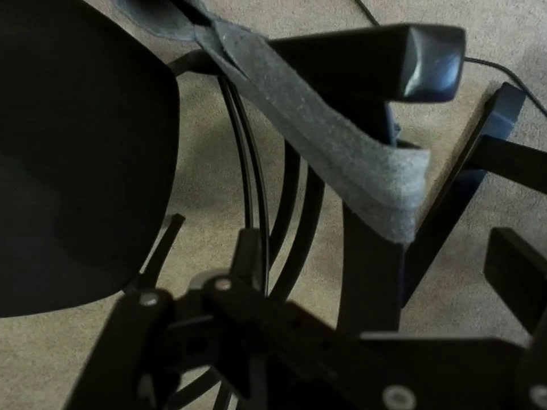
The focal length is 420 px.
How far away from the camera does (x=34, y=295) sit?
586mm

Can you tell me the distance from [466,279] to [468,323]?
0.18 meters

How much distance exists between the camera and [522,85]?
1.13 metres

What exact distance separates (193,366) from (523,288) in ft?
0.34

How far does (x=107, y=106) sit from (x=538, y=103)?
1171mm

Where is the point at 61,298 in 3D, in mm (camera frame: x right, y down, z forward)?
(-293, 130, 598)

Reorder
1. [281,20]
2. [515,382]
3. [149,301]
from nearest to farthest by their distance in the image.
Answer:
1. [515,382]
2. [149,301]
3. [281,20]

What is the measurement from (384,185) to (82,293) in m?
0.55

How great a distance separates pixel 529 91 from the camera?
1.15 meters

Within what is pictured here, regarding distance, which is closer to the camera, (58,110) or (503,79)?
(58,110)

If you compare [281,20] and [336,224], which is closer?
[281,20]

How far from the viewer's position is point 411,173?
167 millimetres

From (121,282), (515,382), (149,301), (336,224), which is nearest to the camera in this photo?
(515,382)

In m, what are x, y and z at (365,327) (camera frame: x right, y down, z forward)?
(0.048, 0.064, 0.215)

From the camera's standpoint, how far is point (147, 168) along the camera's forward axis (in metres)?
0.59

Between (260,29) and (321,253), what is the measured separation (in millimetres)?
647

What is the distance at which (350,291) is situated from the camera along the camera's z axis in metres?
0.23

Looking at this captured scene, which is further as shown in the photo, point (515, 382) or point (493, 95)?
point (493, 95)

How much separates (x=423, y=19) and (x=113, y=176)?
2.955 feet

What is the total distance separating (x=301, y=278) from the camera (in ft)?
4.19

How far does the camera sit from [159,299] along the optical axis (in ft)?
0.36

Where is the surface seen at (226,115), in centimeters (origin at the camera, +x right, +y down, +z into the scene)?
(-12.3, -23.6, 111.5)

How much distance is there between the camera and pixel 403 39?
0.13 meters
